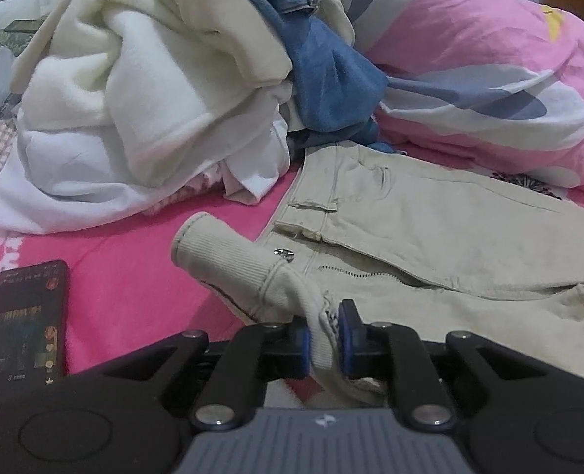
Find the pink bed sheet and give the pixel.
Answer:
(113,278)

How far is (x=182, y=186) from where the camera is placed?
1.085 feet

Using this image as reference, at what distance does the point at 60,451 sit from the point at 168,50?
1.072 feet

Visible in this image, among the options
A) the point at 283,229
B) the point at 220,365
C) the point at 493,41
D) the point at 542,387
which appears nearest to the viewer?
the point at 542,387

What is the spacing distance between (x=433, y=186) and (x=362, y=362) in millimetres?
374

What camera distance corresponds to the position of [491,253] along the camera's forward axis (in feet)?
1.071

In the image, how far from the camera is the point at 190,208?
35.5cm

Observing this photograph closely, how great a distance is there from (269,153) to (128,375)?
12.38 inches

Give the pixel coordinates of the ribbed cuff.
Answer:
(222,258)

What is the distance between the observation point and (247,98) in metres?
0.345

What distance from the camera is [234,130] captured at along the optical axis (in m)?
0.344

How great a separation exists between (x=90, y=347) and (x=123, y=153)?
0.185 meters

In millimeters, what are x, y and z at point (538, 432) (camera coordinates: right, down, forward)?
(45, 38, 50)

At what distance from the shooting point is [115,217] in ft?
0.995

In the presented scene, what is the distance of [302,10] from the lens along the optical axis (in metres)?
0.295

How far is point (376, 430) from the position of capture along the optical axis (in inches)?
2.40

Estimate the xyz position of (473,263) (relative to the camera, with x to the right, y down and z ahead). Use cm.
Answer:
(16.8, 2.6, 31.2)

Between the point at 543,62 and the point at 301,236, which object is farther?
the point at 543,62

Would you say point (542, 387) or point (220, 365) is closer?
point (542, 387)
